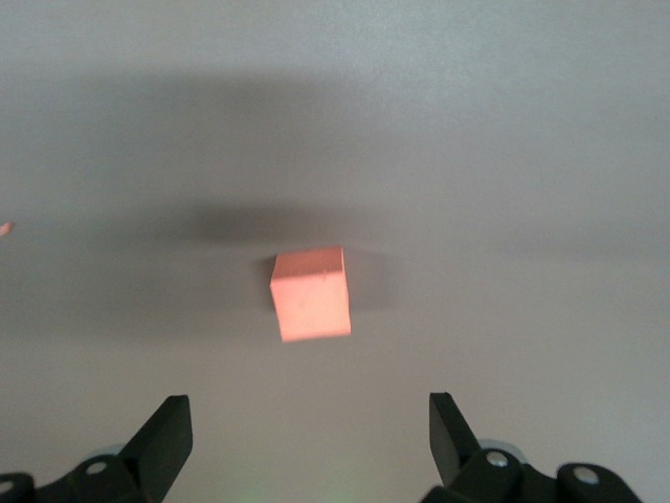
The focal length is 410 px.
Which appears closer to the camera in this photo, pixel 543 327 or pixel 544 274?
pixel 544 274

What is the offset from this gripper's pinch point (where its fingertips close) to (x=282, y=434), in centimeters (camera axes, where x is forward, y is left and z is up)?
(33.2, 5.7, -16.3)

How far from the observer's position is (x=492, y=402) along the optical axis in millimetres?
472

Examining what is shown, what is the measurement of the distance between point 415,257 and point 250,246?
0.159 m

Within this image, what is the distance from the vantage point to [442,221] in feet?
1.242

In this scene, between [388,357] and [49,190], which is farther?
[388,357]

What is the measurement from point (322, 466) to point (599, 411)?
344 millimetres

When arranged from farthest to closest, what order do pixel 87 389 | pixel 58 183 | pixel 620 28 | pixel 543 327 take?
pixel 87 389
pixel 543 327
pixel 58 183
pixel 620 28

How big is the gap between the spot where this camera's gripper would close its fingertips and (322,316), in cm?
19.3

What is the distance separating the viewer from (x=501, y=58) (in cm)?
32.0

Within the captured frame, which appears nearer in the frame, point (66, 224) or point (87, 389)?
point (66, 224)

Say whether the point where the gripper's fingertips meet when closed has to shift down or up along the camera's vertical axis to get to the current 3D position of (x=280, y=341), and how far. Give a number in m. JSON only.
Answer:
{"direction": "down", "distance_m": 0.035}

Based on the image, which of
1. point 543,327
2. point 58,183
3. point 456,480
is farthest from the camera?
point 543,327

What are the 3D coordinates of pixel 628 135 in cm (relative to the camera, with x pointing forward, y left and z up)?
(34.4, -24.9, 10.1)

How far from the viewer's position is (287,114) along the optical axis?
0.339 meters

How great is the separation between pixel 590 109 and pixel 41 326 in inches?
22.58

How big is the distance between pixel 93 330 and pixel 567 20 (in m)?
0.527

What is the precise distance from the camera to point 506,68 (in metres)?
0.323

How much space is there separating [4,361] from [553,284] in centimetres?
59.8

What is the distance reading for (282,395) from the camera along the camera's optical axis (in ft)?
1.540

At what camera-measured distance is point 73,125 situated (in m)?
0.344

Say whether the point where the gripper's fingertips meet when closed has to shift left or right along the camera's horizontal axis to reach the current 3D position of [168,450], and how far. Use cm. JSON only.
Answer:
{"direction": "left", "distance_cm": 4.3}

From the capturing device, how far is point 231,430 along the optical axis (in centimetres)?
49.3

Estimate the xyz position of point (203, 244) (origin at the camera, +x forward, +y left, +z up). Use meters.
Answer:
(0.390, 0.129, 0.008)

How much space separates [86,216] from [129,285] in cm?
7.8

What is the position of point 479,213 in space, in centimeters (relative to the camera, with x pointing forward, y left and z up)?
(37.5, -13.2, 3.7)

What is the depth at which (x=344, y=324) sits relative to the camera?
358 millimetres
